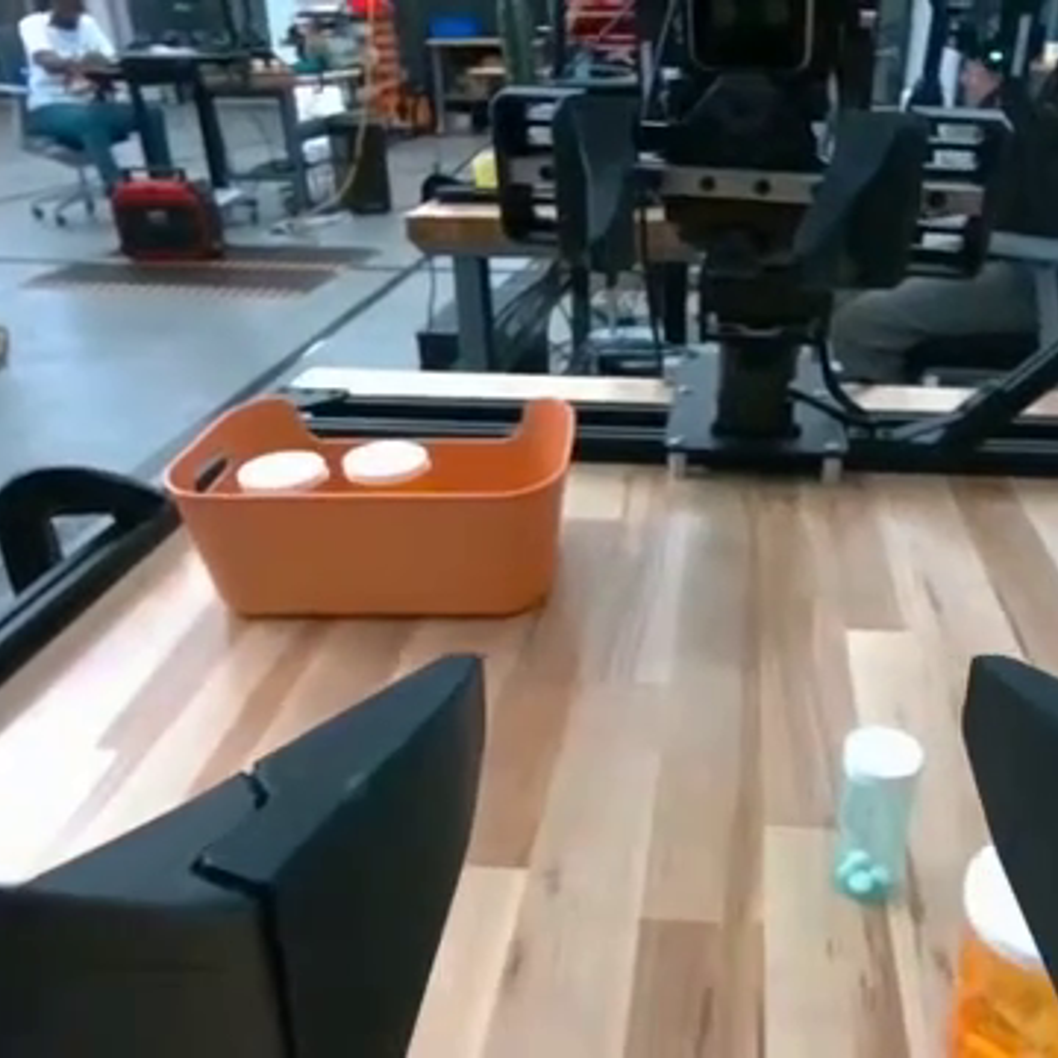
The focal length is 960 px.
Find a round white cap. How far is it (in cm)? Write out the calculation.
Position in the image: (994, 915)
Edge pixels: (972, 863), (1016, 965)
Span in pixels = sqrt((1016 - 972)**2 + (965 - 863)**2) = 111 px
Actual span ~ 2.9 cm
Distance from the camera = focal length * actual span / span in pixels = 960 * 2.9 / 111 = 25.1 cm
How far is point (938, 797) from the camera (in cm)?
38.7
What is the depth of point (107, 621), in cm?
49.9
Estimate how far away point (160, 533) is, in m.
0.57
